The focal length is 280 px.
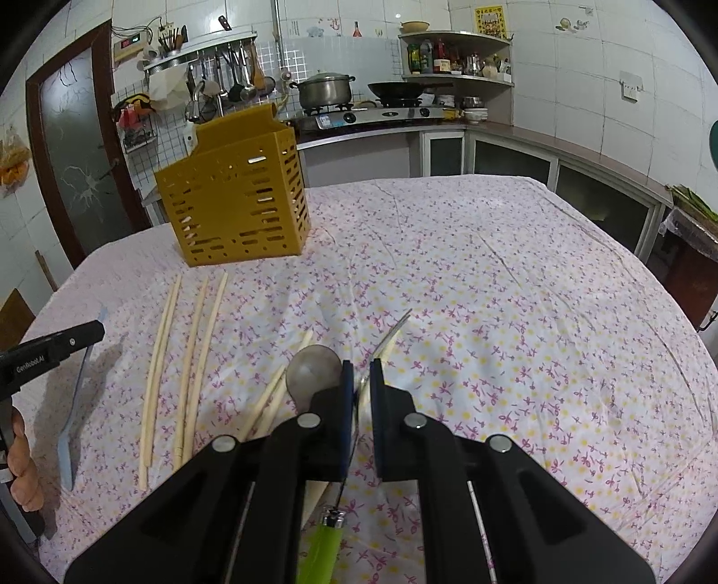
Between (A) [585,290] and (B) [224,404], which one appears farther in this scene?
(A) [585,290]

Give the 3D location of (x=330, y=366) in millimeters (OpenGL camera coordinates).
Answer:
(-18, -44, -164)

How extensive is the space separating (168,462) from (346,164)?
3.869 feet

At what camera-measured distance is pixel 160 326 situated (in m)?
0.213

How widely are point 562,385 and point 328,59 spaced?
5.780 ft

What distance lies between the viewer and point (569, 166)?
799 millimetres

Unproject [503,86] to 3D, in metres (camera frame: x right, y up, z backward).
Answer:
(0.959, 1.394, -1.266)

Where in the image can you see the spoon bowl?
(314, 371)

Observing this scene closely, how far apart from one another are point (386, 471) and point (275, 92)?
5.345 feet

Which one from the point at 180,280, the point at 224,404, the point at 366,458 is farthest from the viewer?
the point at 180,280

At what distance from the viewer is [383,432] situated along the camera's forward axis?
7.7 centimetres

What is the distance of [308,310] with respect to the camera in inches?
8.48

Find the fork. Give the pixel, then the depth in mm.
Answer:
(391, 335), 187 mm

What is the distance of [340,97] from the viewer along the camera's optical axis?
1000 millimetres

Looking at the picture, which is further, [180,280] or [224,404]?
[180,280]

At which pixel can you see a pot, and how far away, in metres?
[326, 90], 0.956 metres

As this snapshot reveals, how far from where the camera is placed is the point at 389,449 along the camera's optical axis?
0.232 ft

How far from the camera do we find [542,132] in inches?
48.56

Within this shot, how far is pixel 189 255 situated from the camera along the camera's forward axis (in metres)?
0.286

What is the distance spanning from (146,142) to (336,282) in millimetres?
1311
